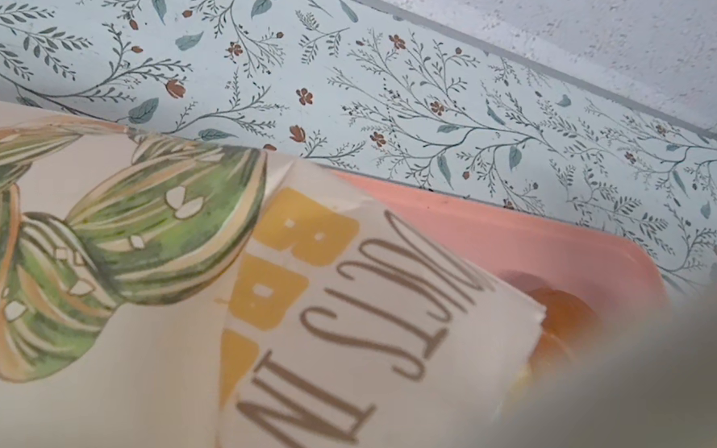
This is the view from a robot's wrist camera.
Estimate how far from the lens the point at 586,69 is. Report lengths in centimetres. Roughly 75.4 cm from the viewpoint.
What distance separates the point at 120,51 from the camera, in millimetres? The depth is 383 mm.
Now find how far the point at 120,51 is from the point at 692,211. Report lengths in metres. Looks like 0.637 m.
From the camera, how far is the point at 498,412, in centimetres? The point at 498,412 sits about 10.3 cm away.
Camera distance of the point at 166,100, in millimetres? Close to 389 mm.
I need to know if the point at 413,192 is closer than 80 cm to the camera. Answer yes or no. Yes.
